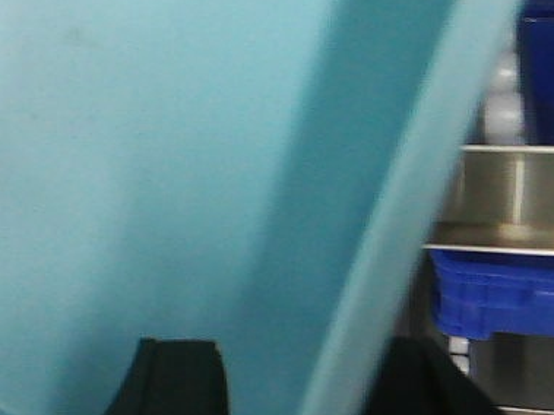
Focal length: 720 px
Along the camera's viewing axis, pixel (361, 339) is 94mm out.
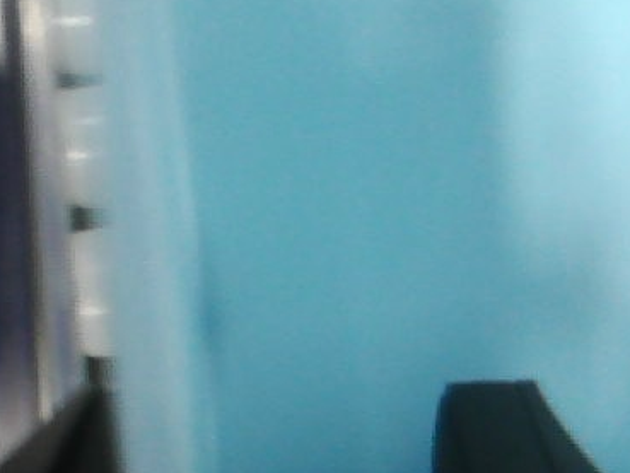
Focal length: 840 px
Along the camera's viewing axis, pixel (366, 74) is 205mm out.
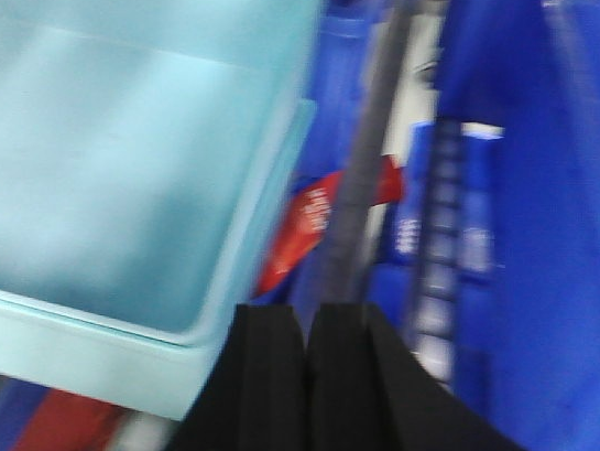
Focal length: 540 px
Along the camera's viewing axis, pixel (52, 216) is 364mm out.
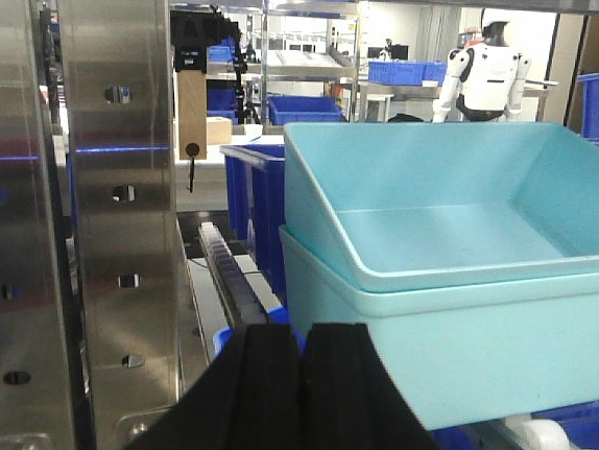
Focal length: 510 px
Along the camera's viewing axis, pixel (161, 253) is 281mm out.
